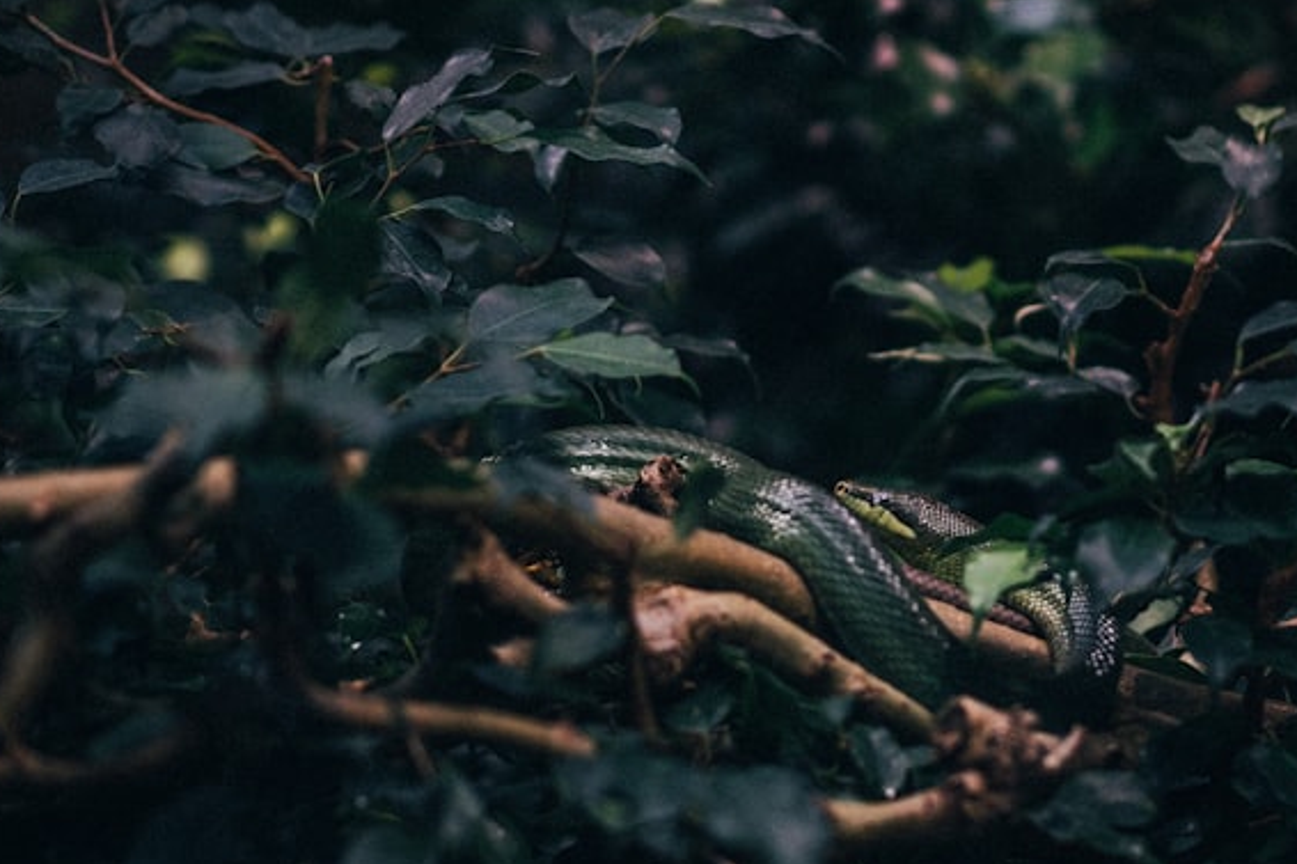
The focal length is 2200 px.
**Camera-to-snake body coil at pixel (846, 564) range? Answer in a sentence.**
The snake body coil at pixel (846, 564) sits about 74.2 centimeters away.

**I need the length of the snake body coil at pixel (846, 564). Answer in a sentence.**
That's around 20.6 centimeters.

